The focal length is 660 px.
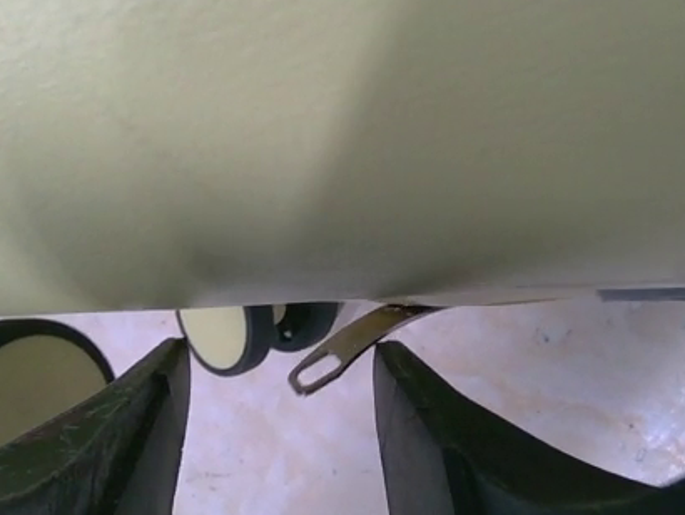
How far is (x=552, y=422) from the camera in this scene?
0.260 m

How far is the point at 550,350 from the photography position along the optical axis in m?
0.256

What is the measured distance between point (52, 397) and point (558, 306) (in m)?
0.183

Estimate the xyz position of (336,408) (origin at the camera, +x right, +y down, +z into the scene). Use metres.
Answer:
(-0.003, 0.070, 0.304)

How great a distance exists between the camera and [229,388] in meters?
0.331

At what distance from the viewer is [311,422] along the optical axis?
0.311m

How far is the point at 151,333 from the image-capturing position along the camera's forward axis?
13.77 inches

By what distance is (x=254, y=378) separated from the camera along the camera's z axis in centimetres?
32.3

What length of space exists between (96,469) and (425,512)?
0.047 meters

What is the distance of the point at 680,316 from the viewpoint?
0.768 ft

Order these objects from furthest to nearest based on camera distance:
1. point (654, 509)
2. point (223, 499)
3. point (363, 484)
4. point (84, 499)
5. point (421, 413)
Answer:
1. point (223, 499)
2. point (363, 484)
3. point (421, 413)
4. point (84, 499)
5. point (654, 509)

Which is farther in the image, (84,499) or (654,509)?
(84,499)

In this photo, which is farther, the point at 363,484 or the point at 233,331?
the point at 363,484

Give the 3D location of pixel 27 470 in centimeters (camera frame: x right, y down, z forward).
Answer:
(-3.7, 2.5, 7.3)

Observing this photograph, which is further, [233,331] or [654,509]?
[233,331]

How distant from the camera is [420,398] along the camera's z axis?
10.6 centimetres

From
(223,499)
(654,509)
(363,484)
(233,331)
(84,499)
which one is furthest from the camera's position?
(223,499)

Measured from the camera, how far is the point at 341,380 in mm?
300

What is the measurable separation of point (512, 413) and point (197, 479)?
17.8 centimetres

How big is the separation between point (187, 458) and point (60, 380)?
0.222 metres

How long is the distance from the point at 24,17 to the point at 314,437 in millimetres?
274

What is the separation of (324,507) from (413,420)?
0.234m

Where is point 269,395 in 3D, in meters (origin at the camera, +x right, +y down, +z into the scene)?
(-0.036, 0.068, 0.320)
